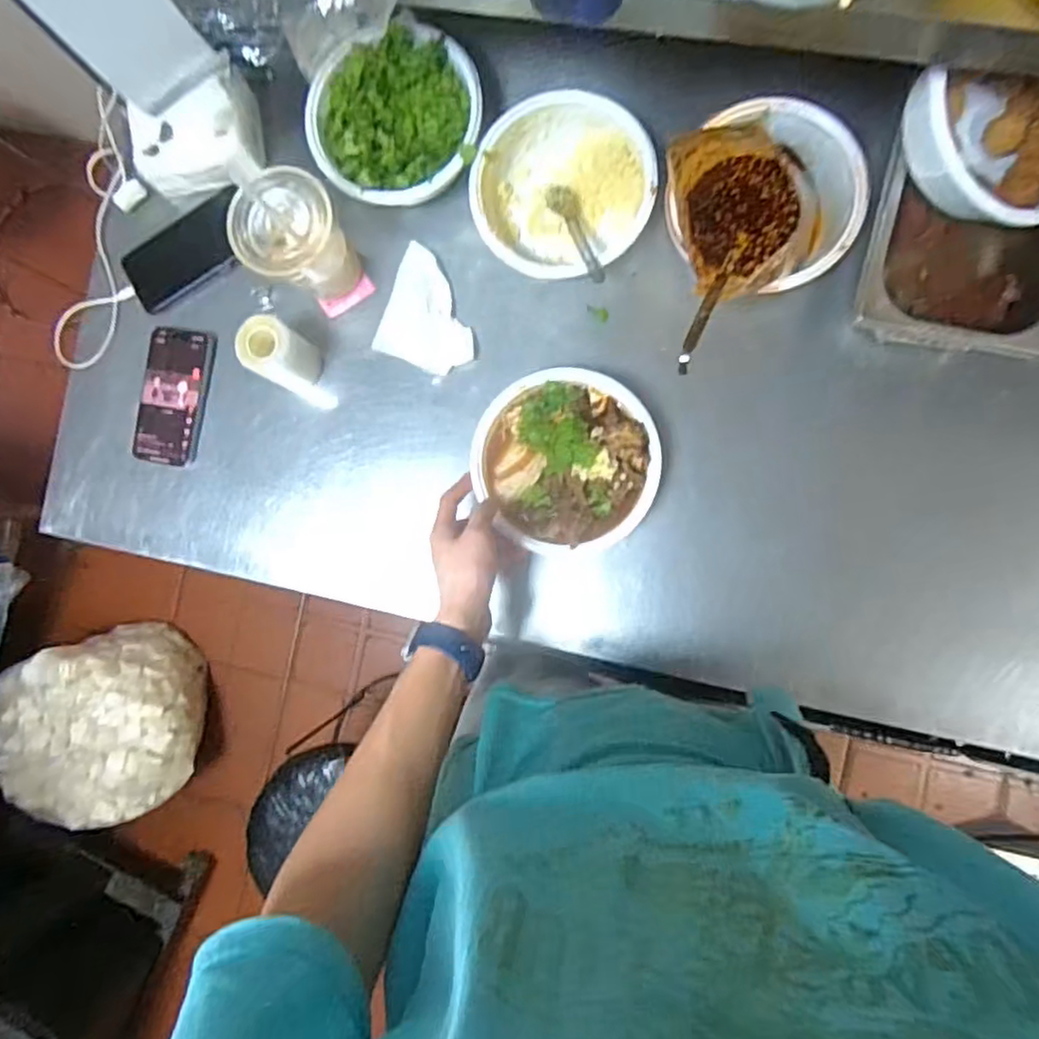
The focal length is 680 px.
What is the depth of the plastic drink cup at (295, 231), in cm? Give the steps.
Edges: (264, 168), (333, 314)
Physical size ≈ 15.3 cm
Apparent size = sqrt((333 - 264)^2 + (314 - 168)^2) = 161 px
Depth = focal length * physical size / apparent size = 680 * 15.3 / 161 = 64.6 cm
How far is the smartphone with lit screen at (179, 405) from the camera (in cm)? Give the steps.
Edges: (185, 329), (161, 465)
Physical size ≈ 14.9 cm
Apparent size = sqrt((185 - 161)^2 + (465 - 329)^2) = 138 px
Depth = focal length * physical size / apparent size = 680 * 14.9 / 138 = 73.4 cm
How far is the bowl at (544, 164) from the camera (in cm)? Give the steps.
Edges: (467, 182), (660, 182)
Physical size ≈ 18.8 cm
Apparent size = 660 - 467 = 193 px
Depth = focal length * physical size / apparent size = 680 * 18.8 / 193 = 66.2 cm
